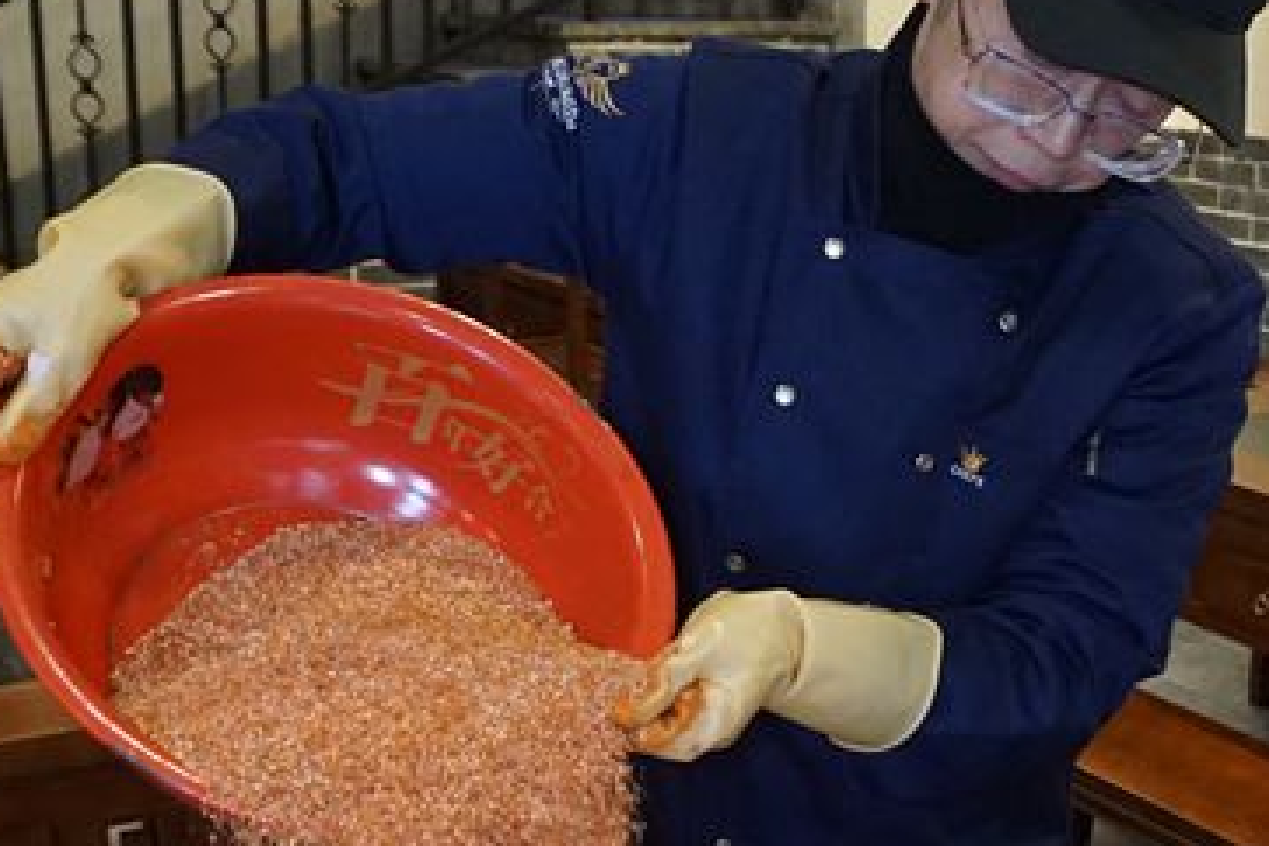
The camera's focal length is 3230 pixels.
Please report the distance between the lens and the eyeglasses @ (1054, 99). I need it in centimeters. Approximately 210 centimeters.
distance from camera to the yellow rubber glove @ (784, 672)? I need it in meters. The depth is 2.01 meters.
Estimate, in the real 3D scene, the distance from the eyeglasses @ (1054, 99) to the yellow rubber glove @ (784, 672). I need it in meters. It comes to 0.42 meters.
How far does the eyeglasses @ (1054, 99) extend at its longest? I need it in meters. I'd guess 0.16 meters.
